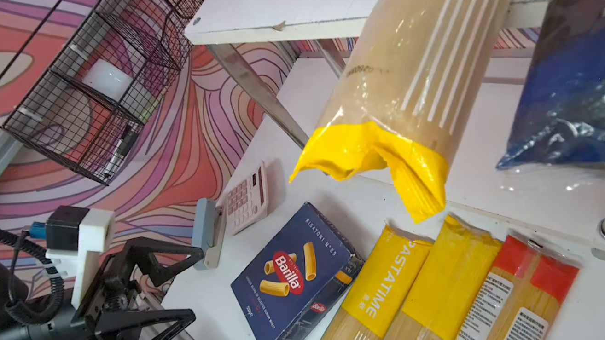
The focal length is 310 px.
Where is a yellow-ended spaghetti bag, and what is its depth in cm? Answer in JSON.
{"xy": [404, 95], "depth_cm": 13.7}
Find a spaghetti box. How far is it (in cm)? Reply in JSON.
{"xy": [297, 277], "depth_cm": 50.1}
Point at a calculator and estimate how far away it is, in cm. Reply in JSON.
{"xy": [247, 196], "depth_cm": 70.5}
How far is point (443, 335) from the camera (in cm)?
41.1
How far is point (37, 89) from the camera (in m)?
0.517
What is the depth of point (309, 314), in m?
0.489
